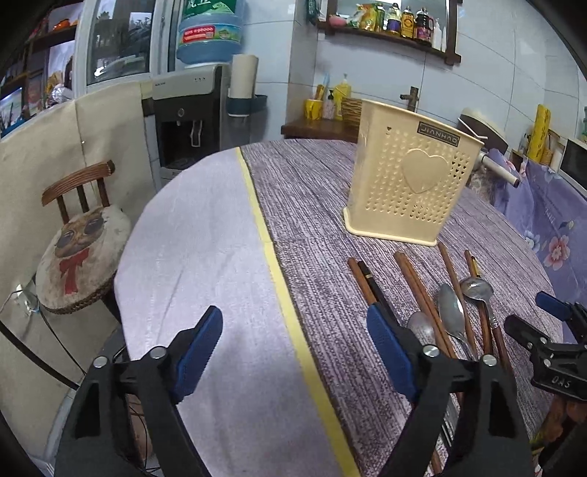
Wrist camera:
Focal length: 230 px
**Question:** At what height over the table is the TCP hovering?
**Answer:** About 4.3 cm

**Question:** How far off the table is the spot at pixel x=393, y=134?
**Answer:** About 12.5 cm

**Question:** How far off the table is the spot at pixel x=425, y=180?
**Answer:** About 8.6 cm

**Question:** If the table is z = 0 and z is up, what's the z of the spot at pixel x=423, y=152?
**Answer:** About 11.5 cm

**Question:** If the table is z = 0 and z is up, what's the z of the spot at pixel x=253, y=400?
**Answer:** About 0.0 cm

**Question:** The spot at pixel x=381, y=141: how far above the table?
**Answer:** About 11.5 cm

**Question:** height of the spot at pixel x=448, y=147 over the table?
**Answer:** About 13.0 cm

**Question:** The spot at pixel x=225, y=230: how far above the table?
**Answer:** About 0.0 cm

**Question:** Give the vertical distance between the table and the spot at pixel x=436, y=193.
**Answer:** About 7.3 cm

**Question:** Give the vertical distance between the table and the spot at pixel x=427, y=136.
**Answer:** About 13.4 cm

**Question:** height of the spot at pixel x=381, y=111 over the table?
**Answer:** About 14.5 cm

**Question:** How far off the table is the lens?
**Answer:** About 15.4 cm

